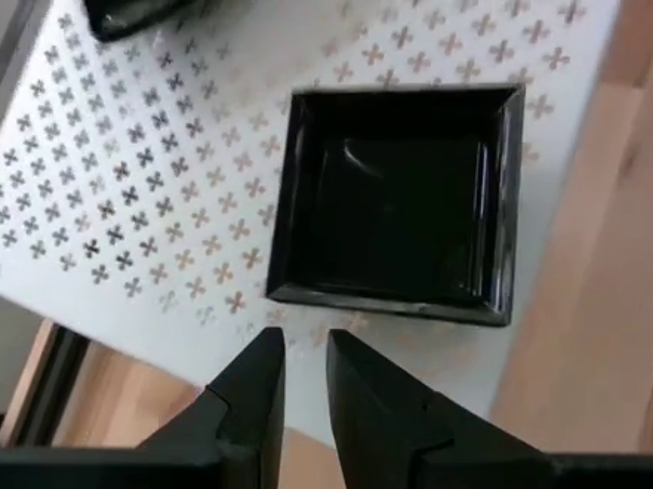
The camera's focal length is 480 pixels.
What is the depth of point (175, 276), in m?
0.173
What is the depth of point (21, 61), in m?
1.579
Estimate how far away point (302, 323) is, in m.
0.157
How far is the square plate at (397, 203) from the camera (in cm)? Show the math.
Real span ≈ 6.1 cm
Opposite edges: (387, 312), (405, 89)
Span in pixels = √((405 - 387)² + (312 - 89)²) = 224 px
Depth = focal length · real span / span in pixels = 480 · 6.1 / 224 = 13.1 cm
